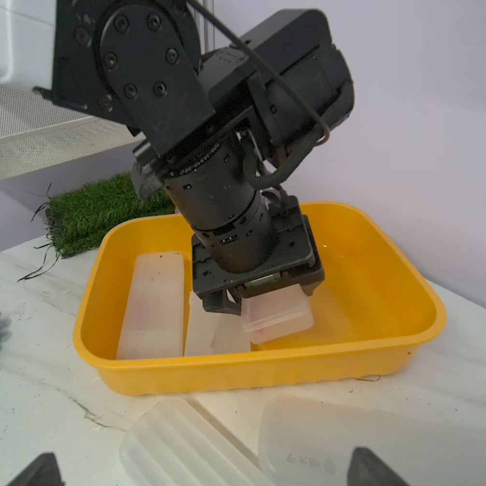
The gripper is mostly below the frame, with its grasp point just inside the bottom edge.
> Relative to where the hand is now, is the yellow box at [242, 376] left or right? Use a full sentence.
To grasp the yellow box at [242, 376], the jaws have to slide right.
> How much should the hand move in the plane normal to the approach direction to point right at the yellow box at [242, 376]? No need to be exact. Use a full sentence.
The sideways and vertical offset from the gripper's axis to the yellow box at [242, 376] is 0.04 meters to the right and 0.13 meters down.
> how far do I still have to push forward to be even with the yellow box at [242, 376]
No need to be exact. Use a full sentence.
The gripper's remaining advance to be level with the yellow box at [242, 376] is 0.18 meters.
